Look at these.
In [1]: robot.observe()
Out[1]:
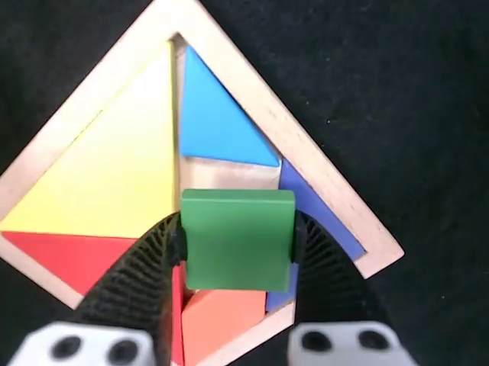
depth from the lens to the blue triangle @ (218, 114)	11.4 cm
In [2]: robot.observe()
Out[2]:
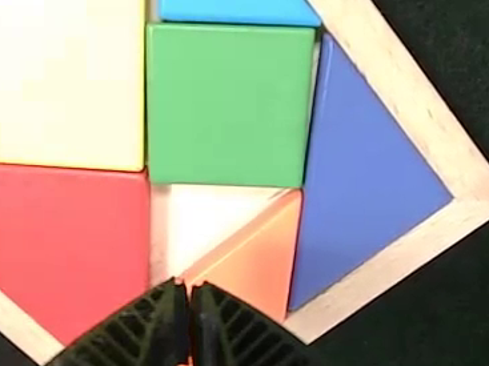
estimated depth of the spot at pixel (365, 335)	16.3 cm
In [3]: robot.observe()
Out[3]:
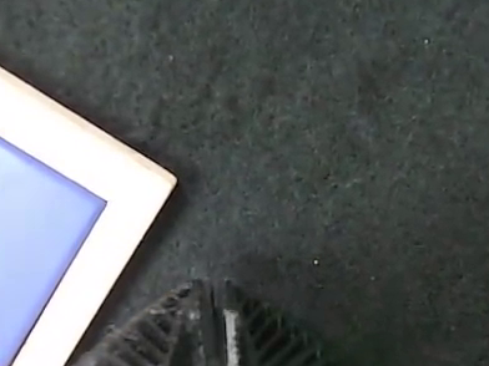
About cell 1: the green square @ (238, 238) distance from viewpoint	11.7 cm
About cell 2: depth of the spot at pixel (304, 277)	14.8 cm
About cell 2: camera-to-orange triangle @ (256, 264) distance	14.7 cm
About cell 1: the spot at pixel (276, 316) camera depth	14.6 cm
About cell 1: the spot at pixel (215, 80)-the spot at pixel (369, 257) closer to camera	the spot at pixel (215, 80)
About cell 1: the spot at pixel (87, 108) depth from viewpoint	11.4 cm
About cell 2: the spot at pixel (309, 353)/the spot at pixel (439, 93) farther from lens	the spot at pixel (439, 93)
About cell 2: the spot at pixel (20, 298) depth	15.3 cm
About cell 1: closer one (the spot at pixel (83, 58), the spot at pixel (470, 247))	the spot at pixel (83, 58)
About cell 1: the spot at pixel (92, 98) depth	11.3 cm
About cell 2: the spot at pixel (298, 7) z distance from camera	12.9 cm
